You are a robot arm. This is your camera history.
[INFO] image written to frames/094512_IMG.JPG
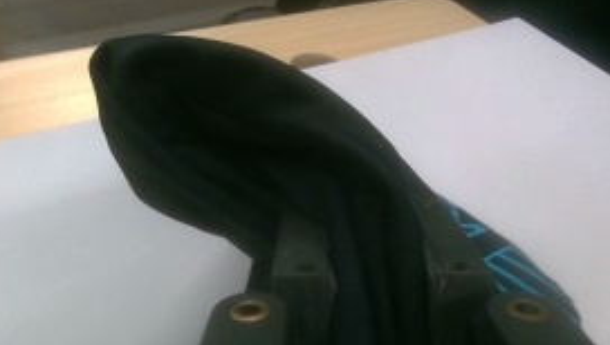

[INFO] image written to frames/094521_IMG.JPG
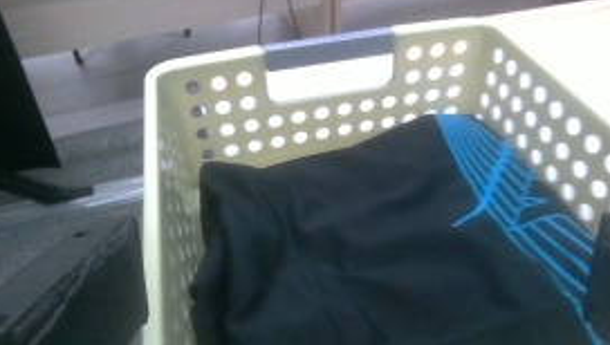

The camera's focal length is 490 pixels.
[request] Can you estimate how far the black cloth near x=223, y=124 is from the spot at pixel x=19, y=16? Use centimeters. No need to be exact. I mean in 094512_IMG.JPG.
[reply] approx 158 centimetres
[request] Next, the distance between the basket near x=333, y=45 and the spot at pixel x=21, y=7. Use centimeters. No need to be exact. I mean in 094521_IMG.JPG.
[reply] Somewhere around 123 centimetres.
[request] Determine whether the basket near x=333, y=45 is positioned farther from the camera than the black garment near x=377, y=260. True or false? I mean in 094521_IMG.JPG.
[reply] true
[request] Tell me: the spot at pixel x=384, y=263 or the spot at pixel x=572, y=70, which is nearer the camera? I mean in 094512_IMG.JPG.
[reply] The spot at pixel x=384, y=263 is nearer the lens.
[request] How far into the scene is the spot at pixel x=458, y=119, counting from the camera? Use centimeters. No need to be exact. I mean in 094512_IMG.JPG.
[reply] 35 centimetres.
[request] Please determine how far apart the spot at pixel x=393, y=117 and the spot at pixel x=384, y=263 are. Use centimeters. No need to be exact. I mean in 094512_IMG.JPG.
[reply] Close to 25 centimetres.
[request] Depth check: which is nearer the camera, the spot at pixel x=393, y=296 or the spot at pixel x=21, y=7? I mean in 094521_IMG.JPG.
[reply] The spot at pixel x=393, y=296 is closer to the camera.
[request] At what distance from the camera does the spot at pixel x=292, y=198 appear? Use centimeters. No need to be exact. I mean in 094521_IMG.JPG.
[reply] 26 centimetres.
